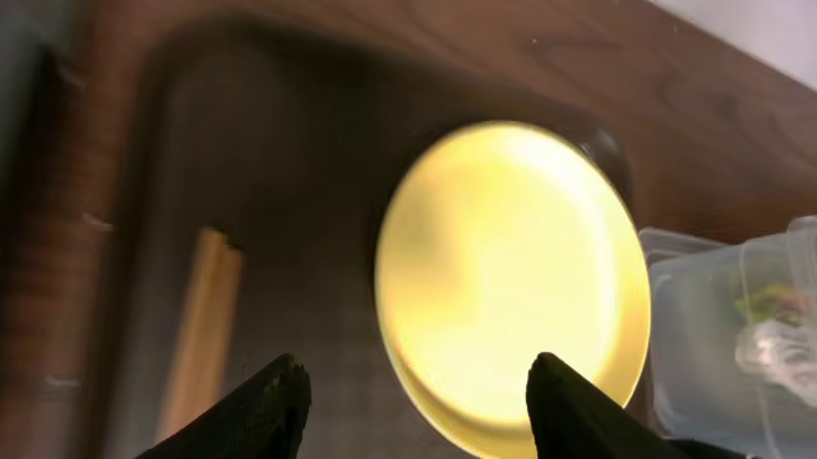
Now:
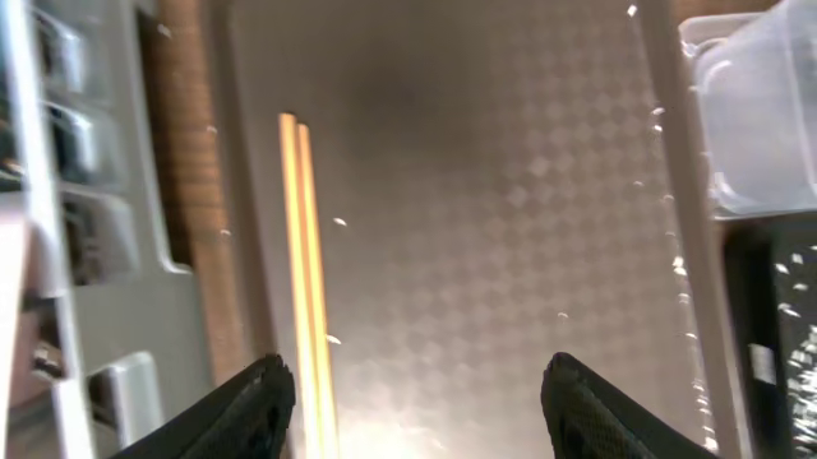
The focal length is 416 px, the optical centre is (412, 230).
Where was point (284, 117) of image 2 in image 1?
[211, 233]
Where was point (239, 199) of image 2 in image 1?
[105, 333]
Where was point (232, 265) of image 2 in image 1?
[55, 439]
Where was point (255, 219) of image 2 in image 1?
[122, 368]
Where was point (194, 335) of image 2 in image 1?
out of view
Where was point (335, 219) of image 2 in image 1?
hidden
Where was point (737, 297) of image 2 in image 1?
out of view
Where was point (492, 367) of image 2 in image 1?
out of view
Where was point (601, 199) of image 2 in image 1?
hidden
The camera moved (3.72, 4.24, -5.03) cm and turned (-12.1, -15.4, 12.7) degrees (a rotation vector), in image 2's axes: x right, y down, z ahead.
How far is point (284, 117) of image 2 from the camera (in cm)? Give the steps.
Match in image 1: (211, 233)
Lens distortion: small
With the camera's turn undone = (211, 233) rotated by (12.1, 15.4, -12.7) degrees = (330, 177)
Parallax in y = 177 - 117 = 60 px
Pixels from centre = 177 - 230 = -53 px
Depth = (focal length * move down - pixels from centre * move ahead) / parallax = (416 * 4.24 - (-53) * (-5.03)) / 60 = (1763.84 - 266.59) / 60 = 1497.25 / 60 = 25.0 cm
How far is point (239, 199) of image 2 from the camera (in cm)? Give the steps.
Match in image 1: (105, 333)
Lens distortion: small
With the camera's turn undone = (105, 333) rotated by (12.1, 15.4, -12.7) degrees = (275, 279)
Parallax in y = 279 - 199 = 80 px
Pixels from centre = 279 - 230 = 49 px
Depth = (focal length * move down - pixels from centre * move ahead) / parallax = (416 * 4.24 - 49 * (-5.03)) / 80 = (1763.84 - (-246.47)) / 80 = 2010.31 / 80 = 25.1 cm
